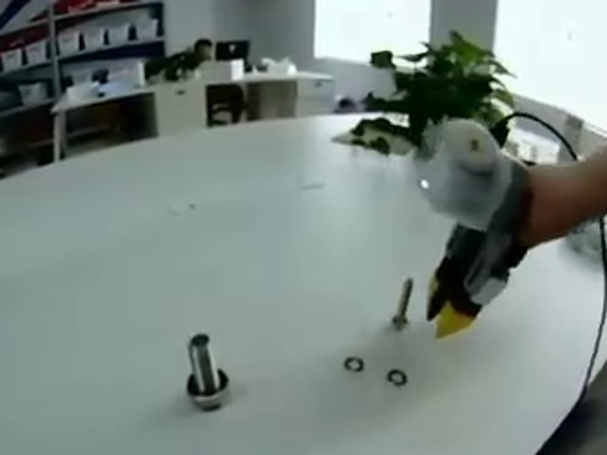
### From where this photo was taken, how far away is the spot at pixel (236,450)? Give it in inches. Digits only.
9.9

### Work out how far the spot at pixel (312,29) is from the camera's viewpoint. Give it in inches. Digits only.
157.4

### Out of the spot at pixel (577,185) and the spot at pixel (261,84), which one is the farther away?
spot at pixel (261,84)

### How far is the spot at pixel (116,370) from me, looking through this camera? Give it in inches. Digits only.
12.3

